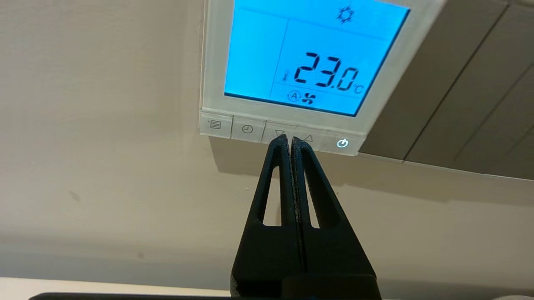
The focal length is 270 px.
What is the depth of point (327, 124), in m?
0.134
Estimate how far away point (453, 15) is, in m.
0.105
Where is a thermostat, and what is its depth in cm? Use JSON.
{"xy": [306, 58], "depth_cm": 11.2}
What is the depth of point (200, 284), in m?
0.255
